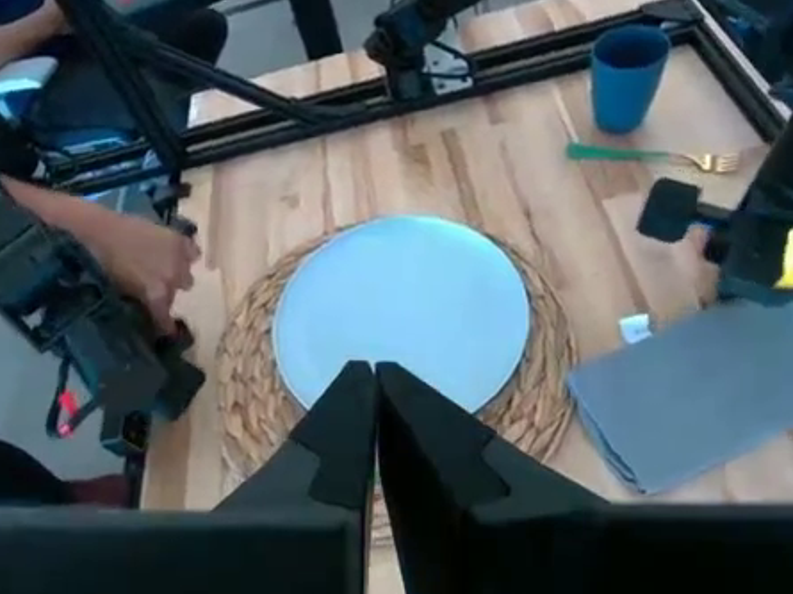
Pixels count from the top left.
Should the small dark blue cup go down or up in the frame in order to reach the green handle?
down
Is it left or right that the small dark blue cup needs to move in order to be horizontally centred in the image?
left
Picture the camera frozen in place: which way must the green handle move to reach the horizontal centre of the image?
left
